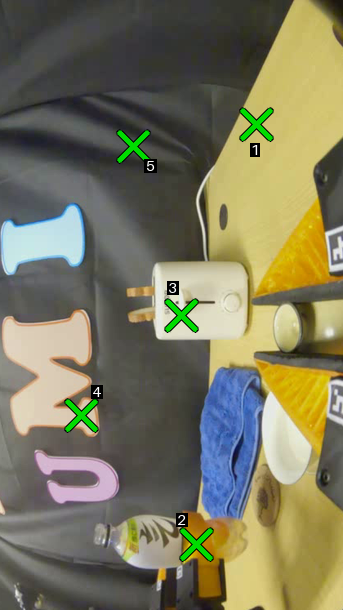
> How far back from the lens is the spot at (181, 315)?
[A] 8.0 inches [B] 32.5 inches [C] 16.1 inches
C
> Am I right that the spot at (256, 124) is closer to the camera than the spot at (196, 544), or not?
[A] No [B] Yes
A
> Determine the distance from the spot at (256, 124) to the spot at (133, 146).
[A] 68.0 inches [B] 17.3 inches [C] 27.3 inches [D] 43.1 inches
B
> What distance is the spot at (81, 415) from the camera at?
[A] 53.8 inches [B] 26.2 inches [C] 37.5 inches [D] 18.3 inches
B
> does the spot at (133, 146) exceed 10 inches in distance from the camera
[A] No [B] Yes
B
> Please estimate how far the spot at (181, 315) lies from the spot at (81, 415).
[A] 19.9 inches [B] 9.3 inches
A
